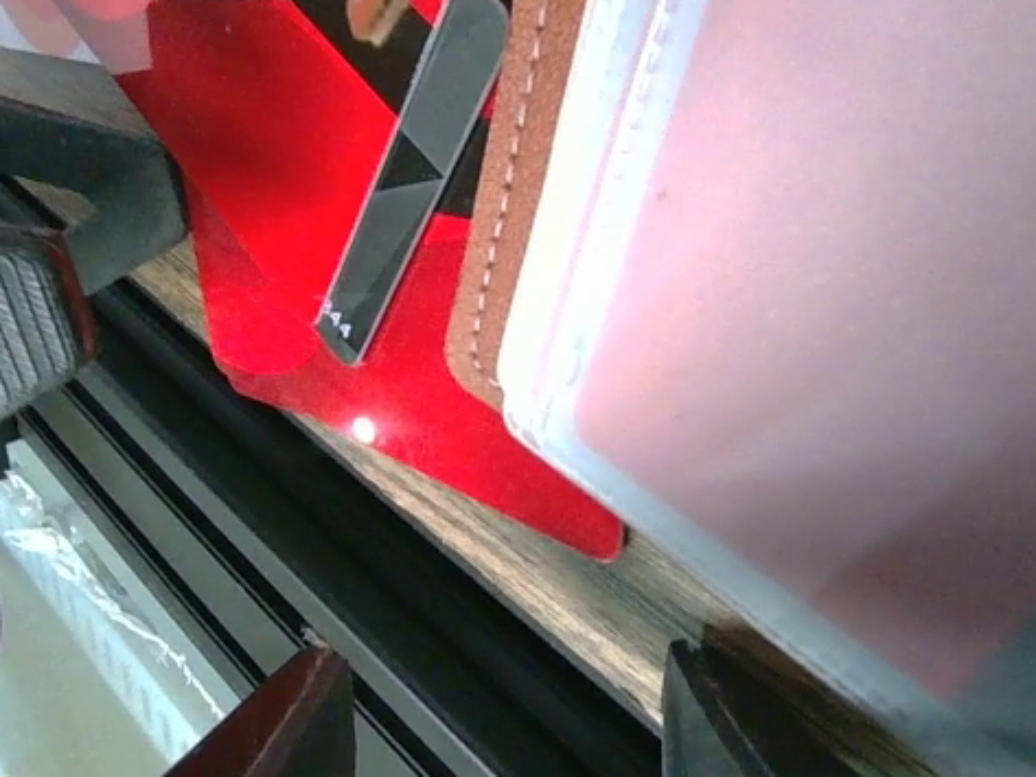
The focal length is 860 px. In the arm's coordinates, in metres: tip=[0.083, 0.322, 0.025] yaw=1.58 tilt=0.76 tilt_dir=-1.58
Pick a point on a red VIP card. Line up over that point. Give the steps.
Red VIP card: at (327, 152)
Where the gripper would land: (597, 631)
Gap right in the picture ≈ -0.043 m
Gap up in the picture ≈ 0.053 m
Picture right, in the arm's axes = (cos(yaw), sin(yaw)) = (cos(1.58), sin(1.58)) = (-0.009, 1.000)
Picture up, in the arm's axes = (-sin(yaw), cos(yaw)) = (-1.000, -0.009)
Move = gap right × picture right + gap up × picture up = -0.043 × (-0.009, 1.000) + 0.053 × (-1.000, -0.009) = (-0.053, -0.043) m
New position = tip + move = (0.083, 0.322) + (-0.053, -0.043) = (0.030, 0.279) m
Length of the move = √((-0.053)² + (-0.043)²) = 0.068 m
Lined up before the move (within 0.02 m)? 0.068 ≥ 0.02, so no
